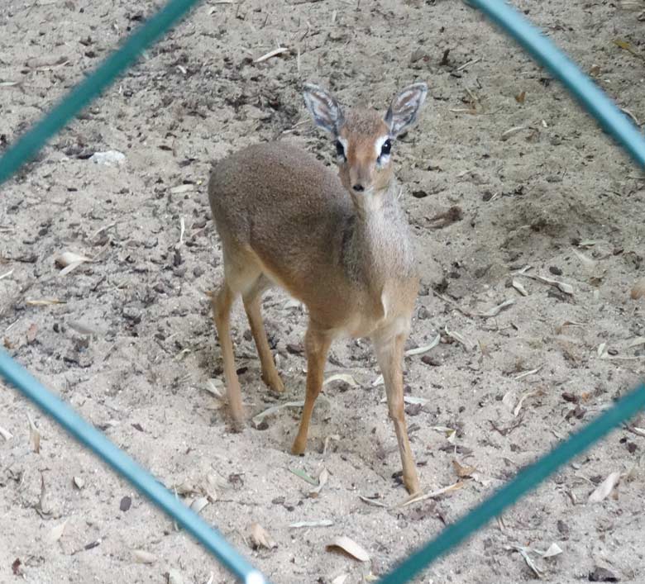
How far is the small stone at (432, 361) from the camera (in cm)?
485.2
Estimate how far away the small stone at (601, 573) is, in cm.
341.4
